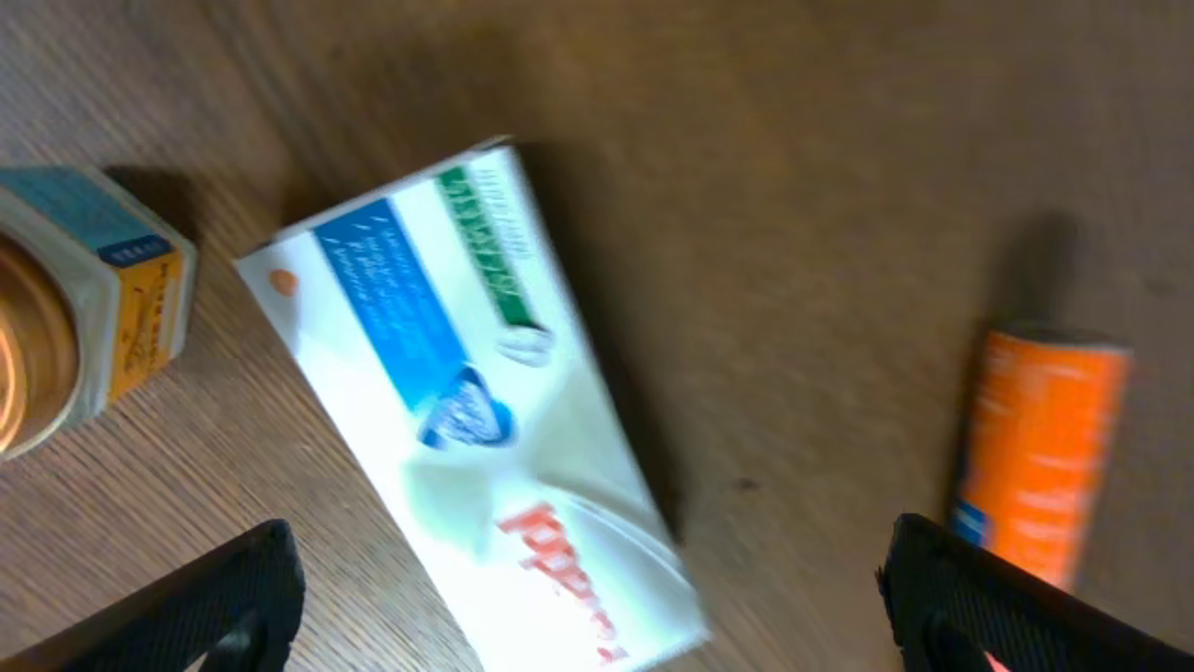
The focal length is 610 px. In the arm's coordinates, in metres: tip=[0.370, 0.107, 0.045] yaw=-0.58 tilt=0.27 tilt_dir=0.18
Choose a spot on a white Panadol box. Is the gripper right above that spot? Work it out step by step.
White Panadol box: at (407, 288)
Going straight down, the gripper lands at: (562, 457)
Gap right in the picture ≈ -0.029 m
Gap up in the picture ≈ 0.036 m
Picture right, in the arm's axes = (cos(yaw), sin(yaw)) = (cos(-0.58), sin(-0.58)) = (0.836, -0.548)
Picture up, in the arm's axes = (-sin(yaw), cos(yaw)) = (0.548, 0.836)
Move = gap right * picture right + gap up * picture up = -0.029 * (0.836, -0.548) + 0.036 * (0.548, 0.836) = (-0.005, 0.046) m
New position = tip + move = (0.370, 0.107) + (-0.005, 0.046) = (0.365, 0.153) m
Distance to move = sqrt((-0.005)^2 + 0.046^2) = 0.046 m
Lined up (within 0.02 m)? 0.046 >= 0.02, so no
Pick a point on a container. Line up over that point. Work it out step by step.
Container: at (97, 264)
Going straight down, the gripper lands at: (562, 457)
Gap right in the picture ≈ -0.073 m
Gap up in the picture ≈ 0.043 m
Picture right, in the arm's axes = (cos(yaw), sin(yaw)) = (cos(-0.58), sin(-0.58)) = (0.836, -0.548)
Picture up, in the arm's axes = (-sin(yaw), cos(yaw)) = (0.548, 0.836)
Move = gap right * picture right + gap up * picture up = -0.073 * (0.836, -0.548) + 0.043 * (0.548, 0.836) = (-0.037, 0.076) m
New position = tip + move = (0.370, 0.107) + (-0.037, 0.076) = (0.333, 0.183) m
Distance to move = sqrt((-0.037)^2 + 0.076^2) = 0.085 m
Already lined up (within 0.02 m)? 0.085 >= 0.02, so no
